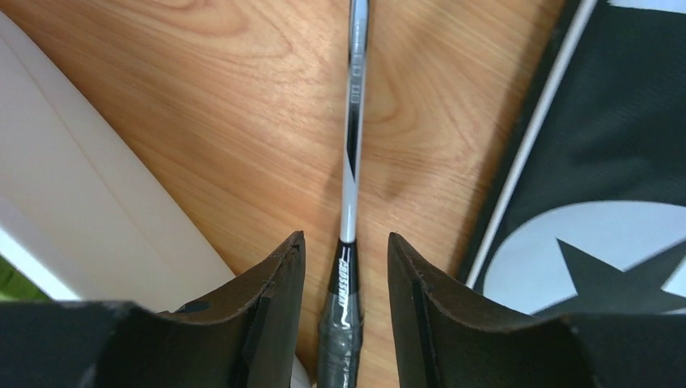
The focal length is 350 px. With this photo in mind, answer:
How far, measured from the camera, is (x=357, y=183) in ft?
0.516

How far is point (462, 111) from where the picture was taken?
142 millimetres

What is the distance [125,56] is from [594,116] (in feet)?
0.596

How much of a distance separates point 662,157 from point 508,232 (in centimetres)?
5.6

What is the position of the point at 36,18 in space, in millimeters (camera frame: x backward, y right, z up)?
(-142, -128, 73)

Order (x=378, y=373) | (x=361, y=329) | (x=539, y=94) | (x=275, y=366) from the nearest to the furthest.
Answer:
(x=275, y=366) → (x=539, y=94) → (x=361, y=329) → (x=378, y=373)

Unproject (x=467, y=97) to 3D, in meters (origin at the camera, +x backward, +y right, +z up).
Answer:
(-0.139, 0.047, 0.040)

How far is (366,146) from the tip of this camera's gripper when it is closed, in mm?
41

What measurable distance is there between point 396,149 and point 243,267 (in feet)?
0.356

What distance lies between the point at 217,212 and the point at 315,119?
7.4 centimetres

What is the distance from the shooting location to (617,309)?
150 mm

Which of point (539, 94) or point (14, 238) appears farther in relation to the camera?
point (539, 94)

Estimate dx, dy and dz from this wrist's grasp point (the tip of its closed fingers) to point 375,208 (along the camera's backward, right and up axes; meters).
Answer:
(-0.019, 0.014, 0.012)

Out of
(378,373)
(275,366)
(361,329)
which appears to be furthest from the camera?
(378,373)

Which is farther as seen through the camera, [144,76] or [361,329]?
[361,329]

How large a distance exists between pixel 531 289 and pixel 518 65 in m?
0.095

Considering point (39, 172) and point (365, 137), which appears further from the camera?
point (365, 137)

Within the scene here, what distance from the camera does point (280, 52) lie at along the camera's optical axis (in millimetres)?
139

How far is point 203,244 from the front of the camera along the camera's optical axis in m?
0.169

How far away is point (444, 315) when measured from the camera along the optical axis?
0.218ft

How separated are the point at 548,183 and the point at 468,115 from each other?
4.0cm

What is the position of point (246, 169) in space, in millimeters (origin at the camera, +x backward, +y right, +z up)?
(-166, -49, 13)

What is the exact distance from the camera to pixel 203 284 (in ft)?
0.495

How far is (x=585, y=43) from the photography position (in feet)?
0.356

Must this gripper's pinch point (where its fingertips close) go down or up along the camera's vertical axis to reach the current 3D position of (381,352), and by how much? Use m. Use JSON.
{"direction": "down", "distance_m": 0.080}

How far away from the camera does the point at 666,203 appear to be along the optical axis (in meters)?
0.124

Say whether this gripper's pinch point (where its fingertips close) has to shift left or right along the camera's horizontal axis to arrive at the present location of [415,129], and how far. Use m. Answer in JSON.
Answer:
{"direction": "right", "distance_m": 0.029}
